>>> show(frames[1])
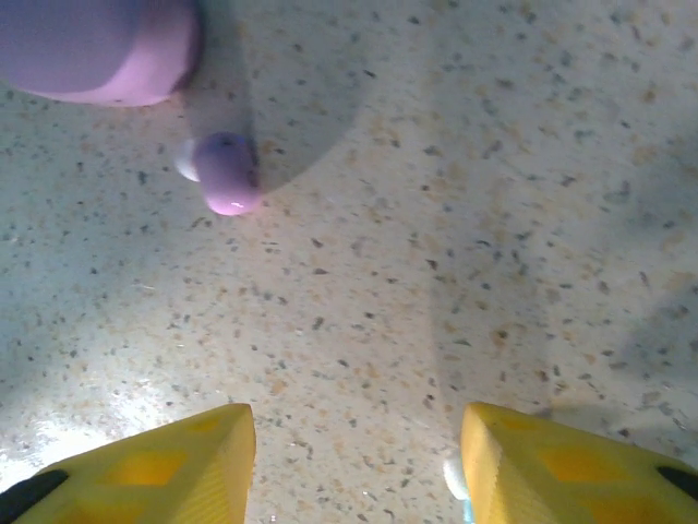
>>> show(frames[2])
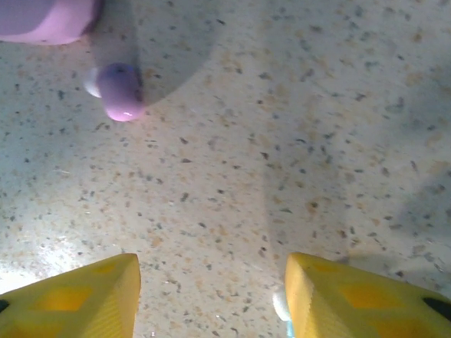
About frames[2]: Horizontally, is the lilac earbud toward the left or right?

Left

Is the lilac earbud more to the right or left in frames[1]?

Left

